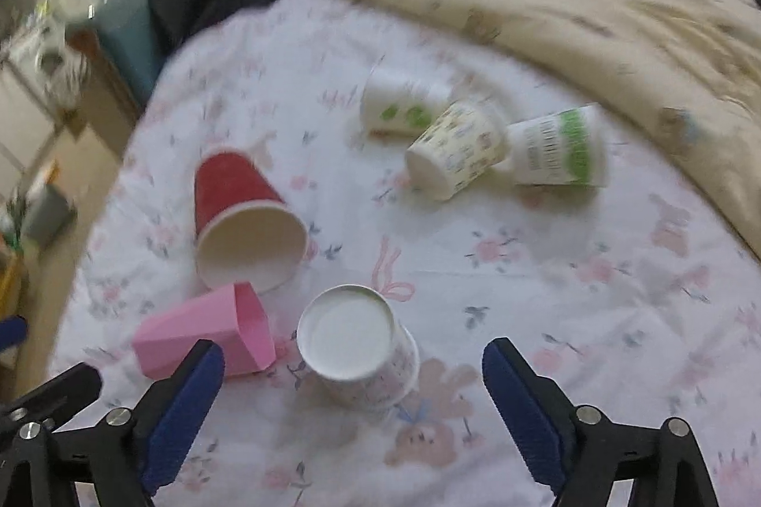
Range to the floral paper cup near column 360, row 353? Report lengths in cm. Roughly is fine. It's about 17 cm away.
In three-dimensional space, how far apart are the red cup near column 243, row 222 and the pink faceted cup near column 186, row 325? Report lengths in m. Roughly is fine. roughly 0.08 m
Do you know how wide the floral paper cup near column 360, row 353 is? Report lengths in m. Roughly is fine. Close to 0.05 m.
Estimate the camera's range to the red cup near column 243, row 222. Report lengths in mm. Maybe 233 mm.
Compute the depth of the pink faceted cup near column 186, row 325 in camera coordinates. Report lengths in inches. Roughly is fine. 8 in, roughly.
